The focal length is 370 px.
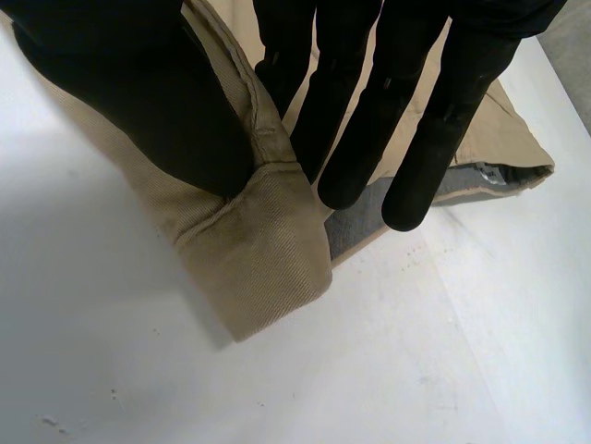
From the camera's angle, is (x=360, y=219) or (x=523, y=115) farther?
(x=523, y=115)

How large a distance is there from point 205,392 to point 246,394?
1.6cm

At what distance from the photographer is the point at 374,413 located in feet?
0.54

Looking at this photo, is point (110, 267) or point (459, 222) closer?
point (110, 267)

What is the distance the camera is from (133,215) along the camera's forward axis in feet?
0.45

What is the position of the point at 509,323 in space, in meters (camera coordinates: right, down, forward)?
(0.151, 0.072, 0.251)

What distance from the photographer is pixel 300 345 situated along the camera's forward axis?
6.14 inches

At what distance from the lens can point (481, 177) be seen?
281 millimetres

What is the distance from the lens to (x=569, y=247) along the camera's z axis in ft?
1.17

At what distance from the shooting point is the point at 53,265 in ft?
0.39

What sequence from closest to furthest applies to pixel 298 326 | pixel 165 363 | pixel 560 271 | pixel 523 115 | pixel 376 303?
pixel 165 363 < pixel 298 326 < pixel 376 303 < pixel 560 271 < pixel 523 115

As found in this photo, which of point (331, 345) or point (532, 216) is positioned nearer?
point (331, 345)

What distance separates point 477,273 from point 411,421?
12.0cm

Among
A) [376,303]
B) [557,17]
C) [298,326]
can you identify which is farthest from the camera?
[557,17]

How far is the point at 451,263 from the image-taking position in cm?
23.7

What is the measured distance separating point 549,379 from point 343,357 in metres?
0.19

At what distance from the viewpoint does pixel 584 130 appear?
571 mm

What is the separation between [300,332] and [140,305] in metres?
0.07

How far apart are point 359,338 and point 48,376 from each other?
125mm

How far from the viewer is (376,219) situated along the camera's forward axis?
20.9 cm

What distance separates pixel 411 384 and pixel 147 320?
13.3cm

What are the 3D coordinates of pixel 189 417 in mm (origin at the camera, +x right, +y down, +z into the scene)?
(-35, 68, 124)

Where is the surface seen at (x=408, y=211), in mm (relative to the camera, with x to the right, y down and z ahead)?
(38, -2, 118)
